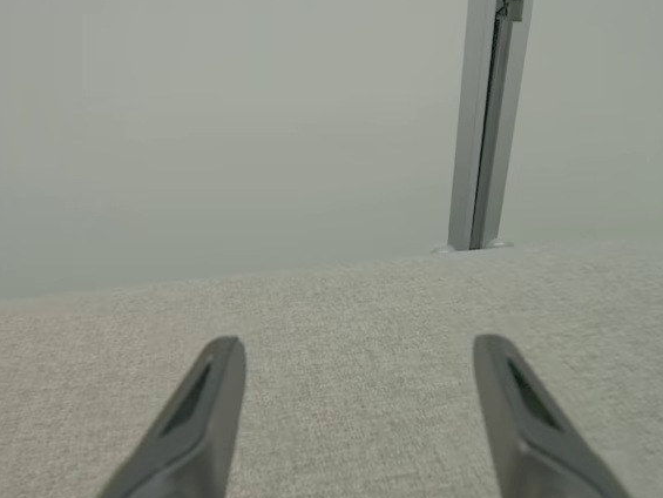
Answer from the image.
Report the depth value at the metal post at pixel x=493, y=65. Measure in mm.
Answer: The depth is 586 millimetres.
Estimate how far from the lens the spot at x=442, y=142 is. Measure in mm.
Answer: Somewhere near 592 millimetres.
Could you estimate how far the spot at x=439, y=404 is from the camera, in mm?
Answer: Maybe 188 millimetres.
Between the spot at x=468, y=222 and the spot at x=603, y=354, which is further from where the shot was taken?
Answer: the spot at x=468, y=222
